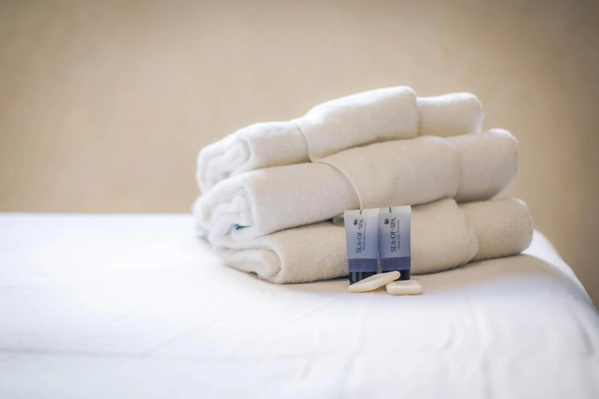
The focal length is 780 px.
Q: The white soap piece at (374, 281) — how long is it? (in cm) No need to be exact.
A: 5 cm
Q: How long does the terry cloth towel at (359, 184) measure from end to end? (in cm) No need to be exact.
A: 35 cm
